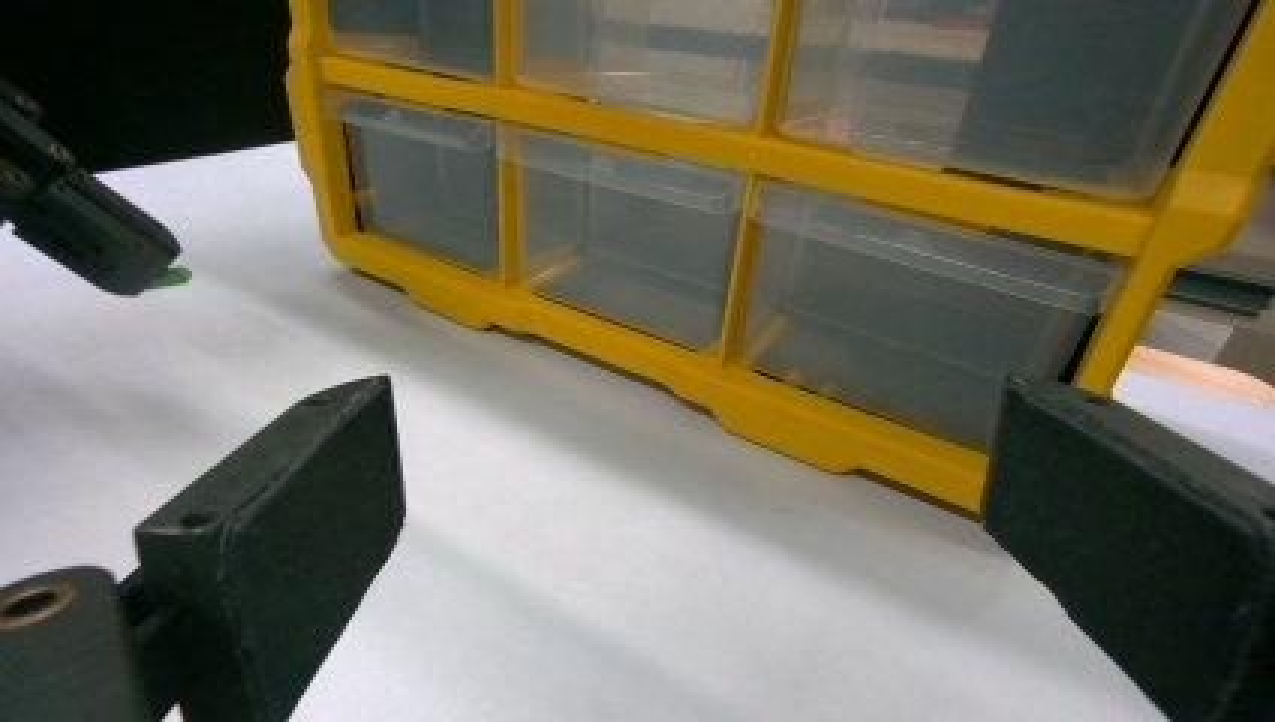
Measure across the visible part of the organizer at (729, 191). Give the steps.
True size ≈ 38.4 cm
Edges: (335, 255), (1201, 255)
Apparent size = 1201 - 335 = 866 px
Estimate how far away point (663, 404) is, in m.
0.29
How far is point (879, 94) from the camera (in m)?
0.21
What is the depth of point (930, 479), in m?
0.24
